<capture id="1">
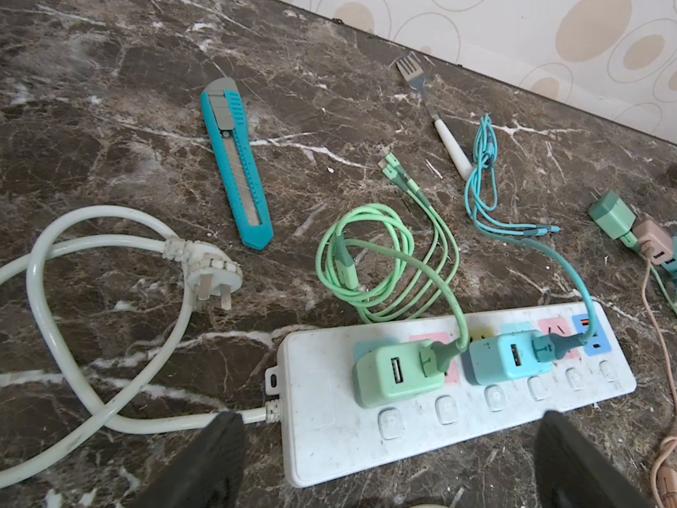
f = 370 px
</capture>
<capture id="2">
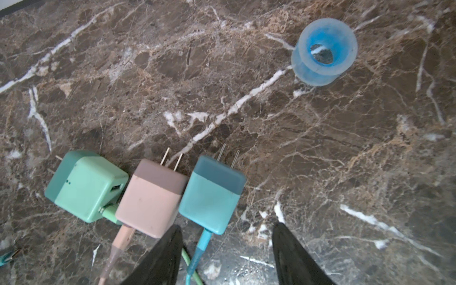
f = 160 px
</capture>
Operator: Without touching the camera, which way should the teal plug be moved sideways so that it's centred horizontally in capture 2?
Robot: right
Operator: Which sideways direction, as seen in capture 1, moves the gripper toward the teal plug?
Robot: right
